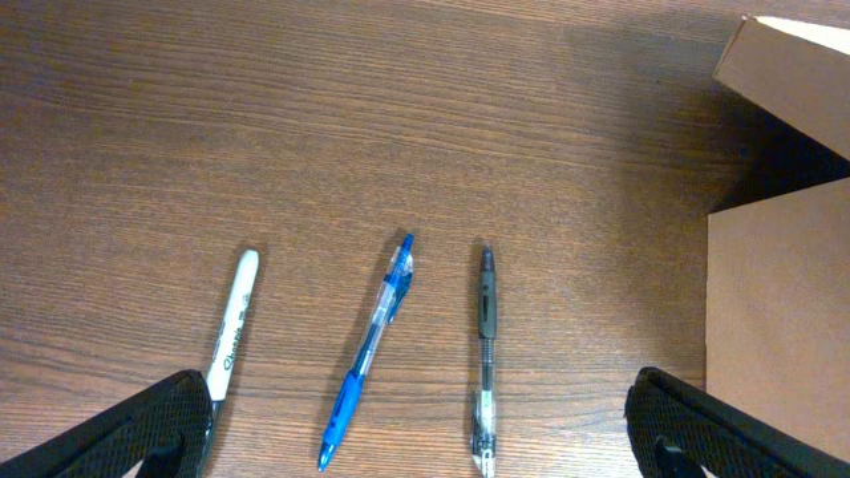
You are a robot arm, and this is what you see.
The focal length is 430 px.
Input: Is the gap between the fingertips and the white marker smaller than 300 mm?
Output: yep
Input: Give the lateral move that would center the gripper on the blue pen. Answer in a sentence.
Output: Lining my fingers up with the blue pen takes a sideways move of 15 mm left.
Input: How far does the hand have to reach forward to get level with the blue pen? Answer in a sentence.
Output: Along the gripper's pointing direction, the blue pen lies ahead of the fingertips by 155 mm.
